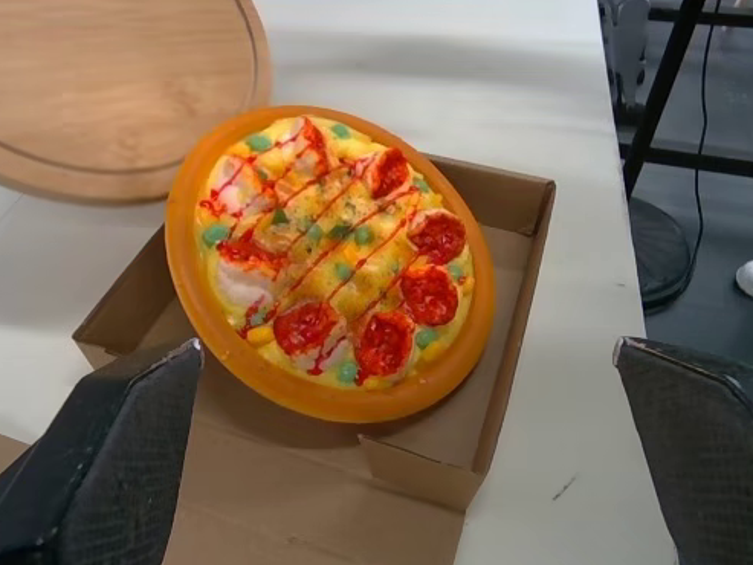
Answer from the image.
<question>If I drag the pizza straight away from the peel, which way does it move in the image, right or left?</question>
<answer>right</answer>
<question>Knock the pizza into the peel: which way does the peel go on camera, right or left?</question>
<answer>left</answer>
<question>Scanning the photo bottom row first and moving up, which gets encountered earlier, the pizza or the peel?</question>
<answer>the pizza</answer>
